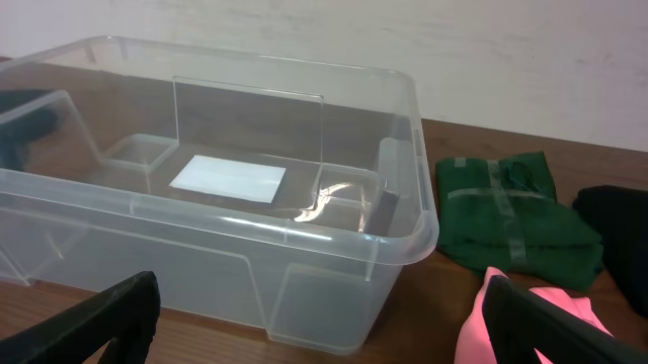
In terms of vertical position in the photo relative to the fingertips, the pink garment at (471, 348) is further down.
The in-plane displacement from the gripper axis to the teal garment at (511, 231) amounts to 18.1cm to the right and 10.2cm down.
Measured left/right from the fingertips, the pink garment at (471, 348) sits 10.4cm to the right.
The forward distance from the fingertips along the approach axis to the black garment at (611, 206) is 25.4cm.
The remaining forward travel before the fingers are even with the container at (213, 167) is 32.2cm.
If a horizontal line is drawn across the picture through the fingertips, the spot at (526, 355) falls below it.
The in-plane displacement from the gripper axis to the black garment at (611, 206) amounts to 32.7cm to the right and 10.9cm down.
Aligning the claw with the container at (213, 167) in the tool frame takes 14.2cm to the left and 9.0cm down.
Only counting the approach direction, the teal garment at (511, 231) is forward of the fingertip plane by 19.4cm.
